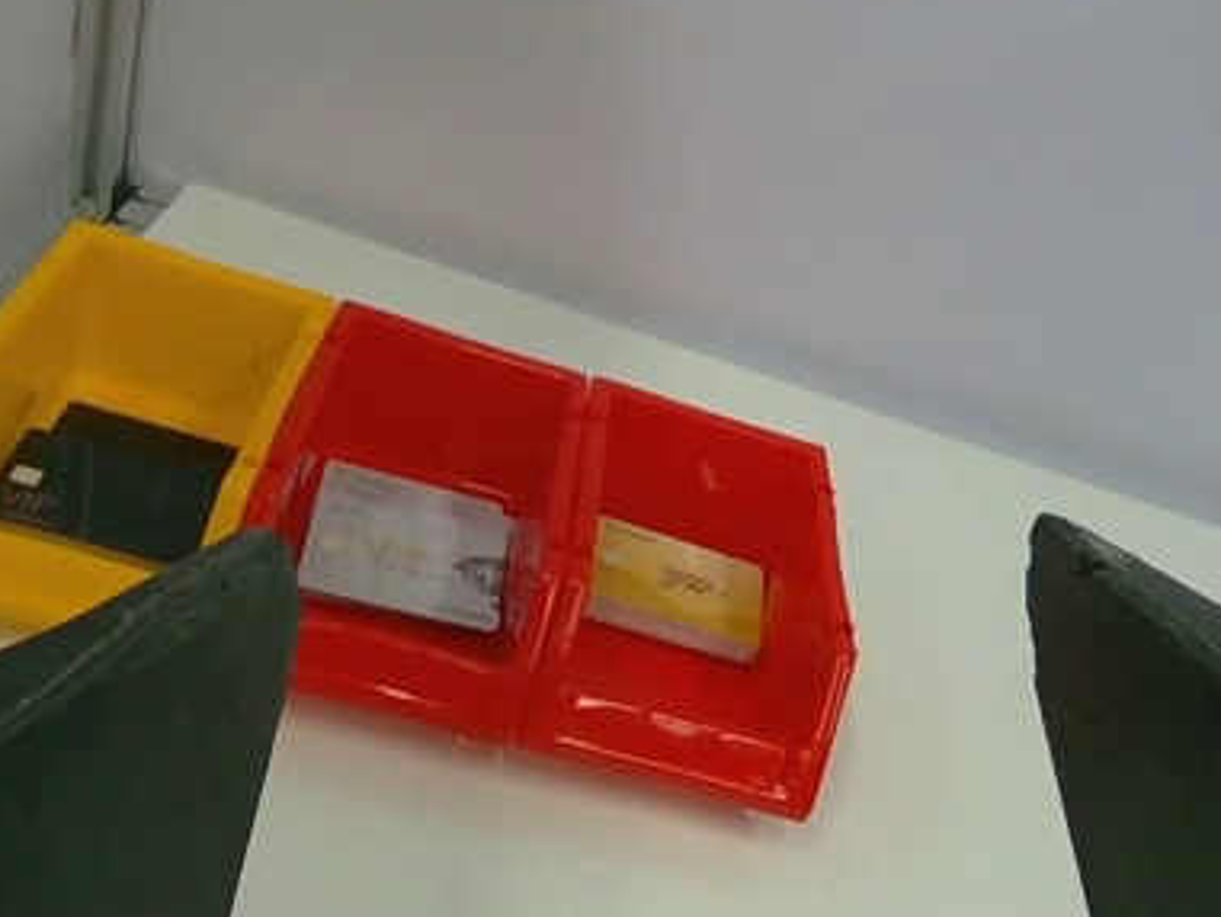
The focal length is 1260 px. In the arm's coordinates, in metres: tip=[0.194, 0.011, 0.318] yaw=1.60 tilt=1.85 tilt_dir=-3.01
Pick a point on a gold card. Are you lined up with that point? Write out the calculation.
Gold card: at (674, 585)
Going straight down, the gripper lands: below the picture
Error right in the picture ≈ 0.100 m
Error up in the picture ≈ 0.328 m
Picture right, in the arm's axes = (cos(yaw), sin(yaw)) = (cos(1.60), sin(1.60)) = (-0.029, 1.000)
Picture up, in the arm's axes = (-sin(yaw), cos(yaw)) = (-1.000, -0.029)
Move = error right · picture right + error up · picture up = 0.100 · (-0.029, 1.000) + 0.328 · (-1.000, -0.029) = (-0.331, 0.090) m
Target = tip + move = (0.194, 0.011) + (-0.331, 0.090) = (-0.137, 0.101) m
Distance to move = √((-0.331)² + 0.090²) = 0.343 m
Lined up (within 0.02 m)? 0.343 ≥ 0.02, so no
